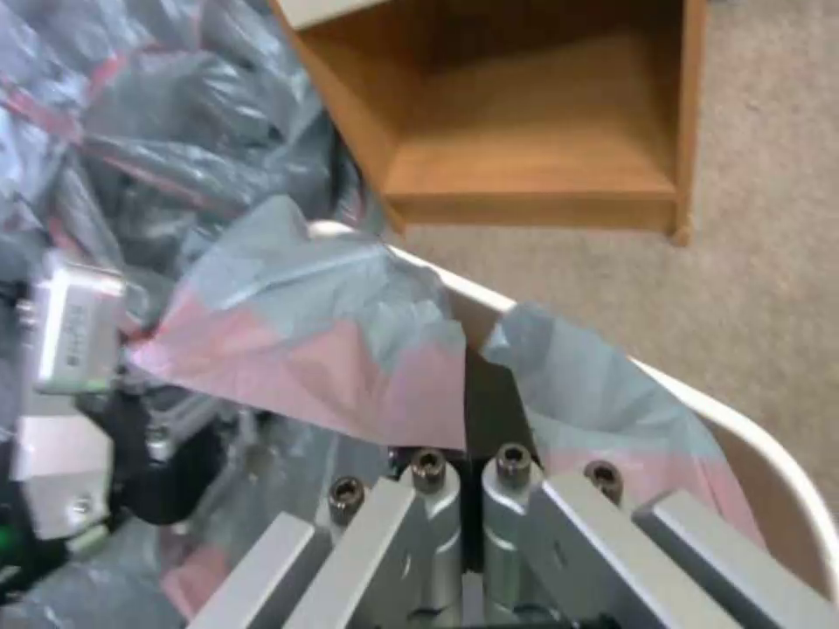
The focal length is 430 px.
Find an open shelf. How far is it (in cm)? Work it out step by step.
Location: (535, 166)
Edges: (336, 123), (698, 123)
Apparent size = 698 - 336 = 362 px
True size: about 40.7 cm
Depth = focal length * true size / apparent size = 430 * 40.7 / 362 = 48.3 cm
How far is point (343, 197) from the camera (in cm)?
75.3
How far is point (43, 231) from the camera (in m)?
0.600
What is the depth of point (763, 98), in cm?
52.3
